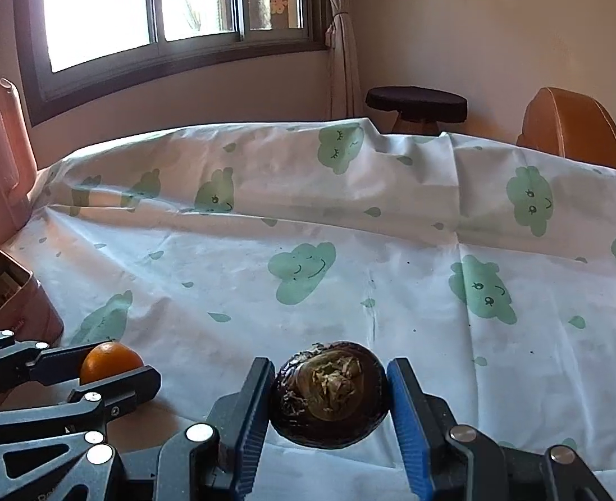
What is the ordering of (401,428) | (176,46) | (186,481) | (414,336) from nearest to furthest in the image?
(186,481) < (401,428) < (414,336) < (176,46)

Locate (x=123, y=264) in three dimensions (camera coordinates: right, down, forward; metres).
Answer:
(-0.148, 0.009, 0.248)

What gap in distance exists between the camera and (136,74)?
110.0 cm

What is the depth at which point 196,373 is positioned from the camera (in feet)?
0.556

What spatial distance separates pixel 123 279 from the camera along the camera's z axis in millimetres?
236

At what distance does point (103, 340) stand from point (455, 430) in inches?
8.18

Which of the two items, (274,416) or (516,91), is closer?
(274,416)

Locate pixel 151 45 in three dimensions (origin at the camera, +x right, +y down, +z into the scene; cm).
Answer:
(-65.3, -85.8, 114.0)

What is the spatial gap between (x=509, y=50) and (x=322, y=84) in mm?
1249

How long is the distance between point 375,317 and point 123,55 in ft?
4.632

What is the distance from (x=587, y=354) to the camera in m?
0.152

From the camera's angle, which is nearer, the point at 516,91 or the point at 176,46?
the point at 176,46

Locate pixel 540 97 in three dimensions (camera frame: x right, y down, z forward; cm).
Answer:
(98.3, -69.0, 113.3)

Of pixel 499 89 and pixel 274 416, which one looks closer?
pixel 274 416

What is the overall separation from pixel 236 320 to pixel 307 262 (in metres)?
0.068

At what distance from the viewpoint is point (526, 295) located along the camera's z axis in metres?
0.199

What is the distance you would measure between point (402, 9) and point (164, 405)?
249.7 cm

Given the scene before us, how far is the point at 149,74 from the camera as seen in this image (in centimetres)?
114.8

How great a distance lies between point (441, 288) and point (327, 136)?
0.178 m

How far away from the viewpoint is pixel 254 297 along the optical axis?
218 mm

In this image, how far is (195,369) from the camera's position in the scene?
0.562 ft

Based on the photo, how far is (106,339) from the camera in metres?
0.190

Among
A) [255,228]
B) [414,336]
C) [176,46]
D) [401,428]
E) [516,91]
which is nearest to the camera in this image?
[401,428]
